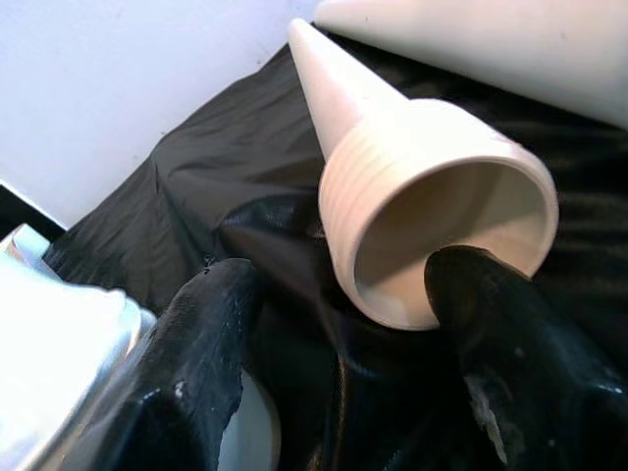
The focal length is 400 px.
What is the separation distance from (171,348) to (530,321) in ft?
0.192

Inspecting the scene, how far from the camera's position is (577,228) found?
9.3 cm

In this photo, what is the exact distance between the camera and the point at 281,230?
0.132 metres

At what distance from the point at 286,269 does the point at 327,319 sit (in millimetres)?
22

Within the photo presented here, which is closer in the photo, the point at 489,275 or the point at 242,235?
the point at 489,275

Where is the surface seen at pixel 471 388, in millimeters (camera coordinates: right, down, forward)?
(31, 31, 78)

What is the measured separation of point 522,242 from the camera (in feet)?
0.308

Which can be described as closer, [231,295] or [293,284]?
[231,295]

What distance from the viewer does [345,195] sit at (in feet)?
0.285

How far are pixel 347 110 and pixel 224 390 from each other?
0.270 ft

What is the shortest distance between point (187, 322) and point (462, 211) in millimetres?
75

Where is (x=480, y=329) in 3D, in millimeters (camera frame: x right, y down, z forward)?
(32, 19, 76)

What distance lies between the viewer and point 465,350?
0.082 meters

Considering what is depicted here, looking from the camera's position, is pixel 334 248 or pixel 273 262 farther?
pixel 273 262

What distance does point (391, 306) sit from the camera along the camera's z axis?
0.098m

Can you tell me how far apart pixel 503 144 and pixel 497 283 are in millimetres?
28

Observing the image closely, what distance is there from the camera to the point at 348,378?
0.090 meters

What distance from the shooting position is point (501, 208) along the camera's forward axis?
0.318 ft

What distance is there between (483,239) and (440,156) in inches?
1.43

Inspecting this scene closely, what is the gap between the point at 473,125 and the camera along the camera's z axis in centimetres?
8.5

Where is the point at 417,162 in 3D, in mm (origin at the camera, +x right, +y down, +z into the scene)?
(20, -13, 76)
